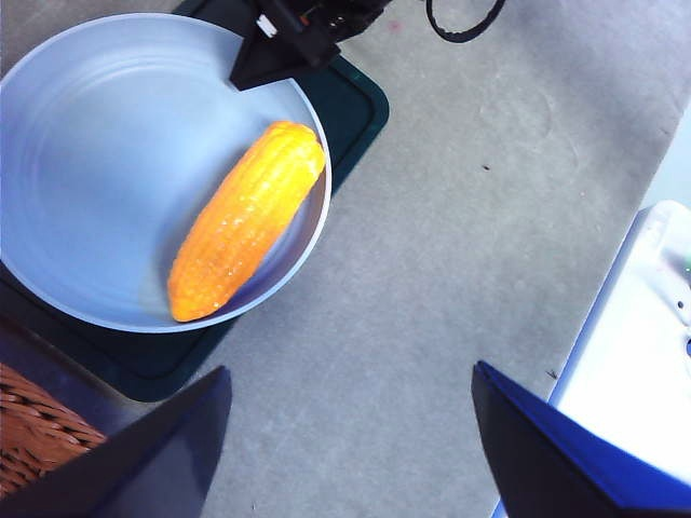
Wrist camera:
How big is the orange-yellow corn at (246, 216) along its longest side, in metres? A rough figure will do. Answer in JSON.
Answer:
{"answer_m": 0.14}
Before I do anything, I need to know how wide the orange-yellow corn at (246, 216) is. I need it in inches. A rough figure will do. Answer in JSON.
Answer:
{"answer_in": 2}
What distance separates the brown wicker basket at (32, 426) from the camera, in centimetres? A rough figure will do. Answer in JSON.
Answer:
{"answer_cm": 24}
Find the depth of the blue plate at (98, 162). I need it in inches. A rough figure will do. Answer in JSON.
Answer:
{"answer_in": 12}
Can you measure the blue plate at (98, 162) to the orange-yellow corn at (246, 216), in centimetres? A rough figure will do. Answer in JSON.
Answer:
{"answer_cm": 11}
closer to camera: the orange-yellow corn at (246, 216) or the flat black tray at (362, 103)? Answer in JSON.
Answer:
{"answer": "orange-yellow corn"}
